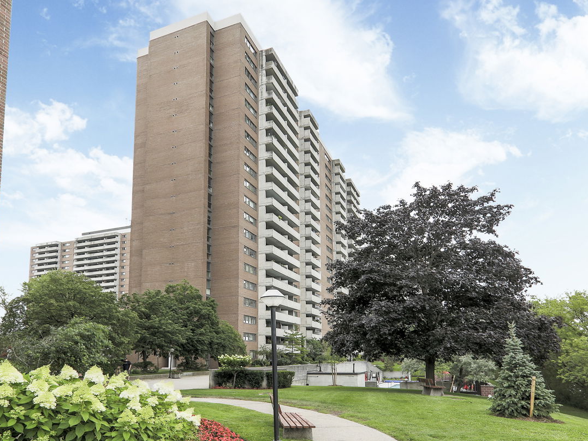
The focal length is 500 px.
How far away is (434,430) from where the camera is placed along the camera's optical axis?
12.5m

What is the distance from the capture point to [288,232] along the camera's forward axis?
7463 cm

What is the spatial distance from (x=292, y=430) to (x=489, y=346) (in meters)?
15.8

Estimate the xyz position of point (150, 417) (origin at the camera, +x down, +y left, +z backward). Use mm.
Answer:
(1878, 1369, -4670)

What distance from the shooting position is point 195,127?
6429 centimetres

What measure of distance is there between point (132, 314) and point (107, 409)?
31.3m

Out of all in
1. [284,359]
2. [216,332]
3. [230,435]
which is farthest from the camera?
[284,359]

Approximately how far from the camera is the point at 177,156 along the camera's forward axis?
64316 mm

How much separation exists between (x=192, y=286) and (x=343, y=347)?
98.9ft

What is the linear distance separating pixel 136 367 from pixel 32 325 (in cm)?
2115

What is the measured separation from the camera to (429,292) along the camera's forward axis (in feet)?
84.3

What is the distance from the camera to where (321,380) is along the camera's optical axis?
1743 inches

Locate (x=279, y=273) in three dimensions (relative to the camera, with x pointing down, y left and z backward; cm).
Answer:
(739, 204, -6985)

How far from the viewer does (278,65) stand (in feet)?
254

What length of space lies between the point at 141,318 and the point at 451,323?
86.6 ft

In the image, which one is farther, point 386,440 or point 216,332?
point 216,332

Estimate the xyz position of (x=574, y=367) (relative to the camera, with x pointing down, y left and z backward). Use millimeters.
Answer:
(11042, -21039, -38233)

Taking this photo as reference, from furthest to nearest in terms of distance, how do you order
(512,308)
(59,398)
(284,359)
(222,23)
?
(222,23) → (284,359) → (512,308) → (59,398)

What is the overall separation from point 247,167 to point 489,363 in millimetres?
38050

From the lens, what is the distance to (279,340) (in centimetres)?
7321

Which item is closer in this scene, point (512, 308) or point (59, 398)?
point (59, 398)

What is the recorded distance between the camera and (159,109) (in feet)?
221

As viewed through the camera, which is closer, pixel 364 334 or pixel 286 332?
pixel 364 334
